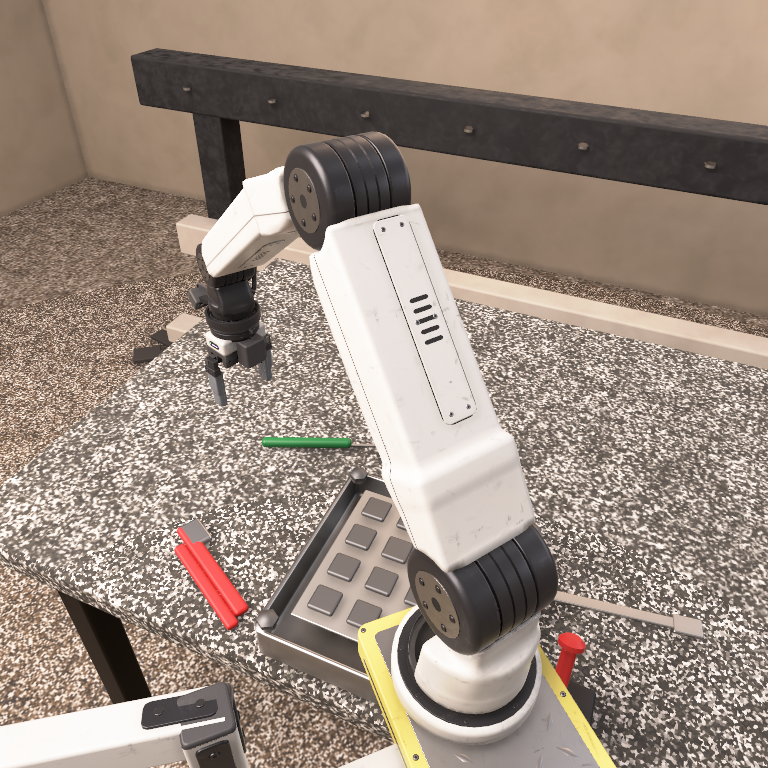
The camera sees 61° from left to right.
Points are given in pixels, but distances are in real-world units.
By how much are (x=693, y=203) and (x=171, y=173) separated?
2.904m

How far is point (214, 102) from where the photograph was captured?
240.7cm

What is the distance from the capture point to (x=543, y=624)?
0.896m

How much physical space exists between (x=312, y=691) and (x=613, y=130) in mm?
1765

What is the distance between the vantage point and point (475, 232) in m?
3.385

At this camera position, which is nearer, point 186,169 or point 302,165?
point 302,165

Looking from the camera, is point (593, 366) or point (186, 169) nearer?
point (593, 366)

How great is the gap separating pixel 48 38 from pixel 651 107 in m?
3.291

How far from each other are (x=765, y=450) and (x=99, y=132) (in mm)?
4073

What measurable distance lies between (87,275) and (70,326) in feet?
1.525

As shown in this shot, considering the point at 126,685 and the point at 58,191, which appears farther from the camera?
the point at 58,191

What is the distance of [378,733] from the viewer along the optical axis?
0.811 meters

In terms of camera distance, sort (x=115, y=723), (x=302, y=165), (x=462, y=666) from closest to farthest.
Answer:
(x=115, y=723) < (x=302, y=165) < (x=462, y=666)

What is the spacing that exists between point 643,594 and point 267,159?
3.272 m

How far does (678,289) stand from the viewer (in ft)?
10.288

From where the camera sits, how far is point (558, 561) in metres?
0.979

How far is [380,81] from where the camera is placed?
2.206 metres

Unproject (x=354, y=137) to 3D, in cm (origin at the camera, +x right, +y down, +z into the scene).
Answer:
(-2.1, -17.9, 47.4)

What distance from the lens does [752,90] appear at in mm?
2572

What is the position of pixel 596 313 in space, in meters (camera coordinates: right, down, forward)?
(0.718, -0.238, 2.202)

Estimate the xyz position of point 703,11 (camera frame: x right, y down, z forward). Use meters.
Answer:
(1.221, -1.424, 2.492)

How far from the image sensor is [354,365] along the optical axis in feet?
1.594

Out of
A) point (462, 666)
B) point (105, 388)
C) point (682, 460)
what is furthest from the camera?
point (105, 388)
